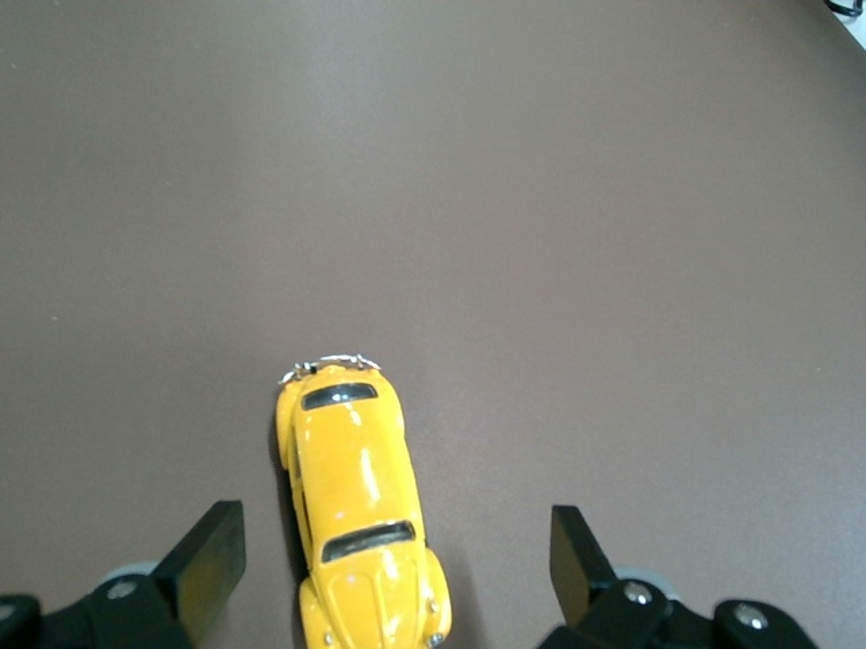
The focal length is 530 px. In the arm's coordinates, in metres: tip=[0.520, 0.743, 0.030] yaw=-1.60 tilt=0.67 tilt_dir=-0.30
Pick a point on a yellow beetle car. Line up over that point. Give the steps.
Yellow beetle car: at (374, 591)
Spot straight below the gripper: (398, 520)
Gap right in the picture ≈ -0.006 m
Gap up in the picture ≈ -0.020 m
Picture right, in the arm's axes = (cos(yaw), sin(yaw)) = (cos(-1.60), sin(-1.60)) = (-0.029, -1.000)
Picture up, in the arm's axes = (-sin(yaw), cos(yaw)) = (1.000, -0.029)
Move = gap right × picture right + gap up × picture up = -0.006 × (-0.029, -1.000) + (-0.020) × (1.000, -0.029) = (-0.020, 0.007) m
Target = tip + move = (0.520, 0.743) + (-0.020, 0.007) = (0.500, 0.750) m
Length of the move = √((-0.020)² + 0.007²) = 0.021 m
Lined up before moving (within 0.02 m)? 0.021 ≥ 0.02, so no
